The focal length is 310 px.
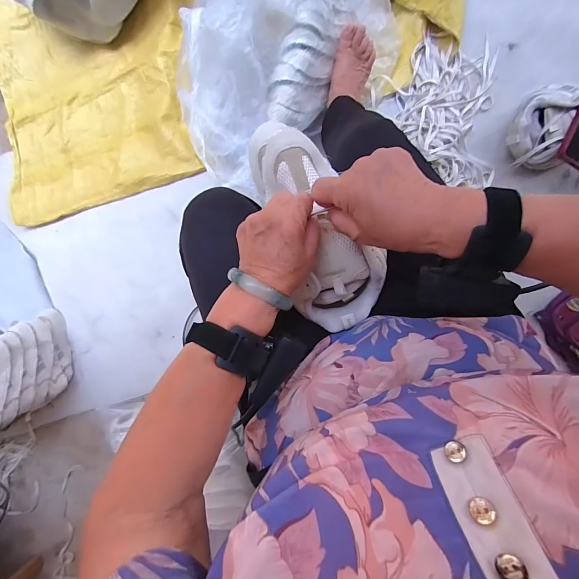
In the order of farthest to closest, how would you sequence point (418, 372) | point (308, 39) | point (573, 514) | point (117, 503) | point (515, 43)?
point (515, 43) → point (308, 39) → point (418, 372) → point (117, 503) → point (573, 514)

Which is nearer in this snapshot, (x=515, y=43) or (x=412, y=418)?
(x=412, y=418)

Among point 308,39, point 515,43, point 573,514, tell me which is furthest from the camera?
point 515,43

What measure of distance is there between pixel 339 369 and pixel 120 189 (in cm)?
78.8

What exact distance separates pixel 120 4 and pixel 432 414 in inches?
44.34

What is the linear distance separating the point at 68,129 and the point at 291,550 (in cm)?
108.7

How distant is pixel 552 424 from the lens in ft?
0.600

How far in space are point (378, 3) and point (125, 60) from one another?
0.669m

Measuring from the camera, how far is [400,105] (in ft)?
2.461

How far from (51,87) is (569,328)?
148.3 centimetres

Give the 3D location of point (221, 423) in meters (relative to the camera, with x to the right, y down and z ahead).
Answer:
(-0.056, 0.110, 0.256)

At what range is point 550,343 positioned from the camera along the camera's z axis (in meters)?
0.724

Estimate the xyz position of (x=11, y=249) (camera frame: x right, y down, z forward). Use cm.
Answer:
(-88.7, -12.7, 99.8)

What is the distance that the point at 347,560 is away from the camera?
0.554ft

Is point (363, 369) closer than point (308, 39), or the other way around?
point (363, 369)

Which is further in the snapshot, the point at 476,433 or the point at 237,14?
the point at 237,14

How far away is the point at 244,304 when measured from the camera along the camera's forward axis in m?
0.265

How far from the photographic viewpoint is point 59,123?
0.863 m

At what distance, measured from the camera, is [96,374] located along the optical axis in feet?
3.001

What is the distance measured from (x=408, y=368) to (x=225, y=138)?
542 mm

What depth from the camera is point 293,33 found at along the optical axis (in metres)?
0.603

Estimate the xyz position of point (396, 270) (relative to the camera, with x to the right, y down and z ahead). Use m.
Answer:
(0.125, -0.022, 0.365)

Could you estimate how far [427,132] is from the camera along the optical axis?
0.683 meters
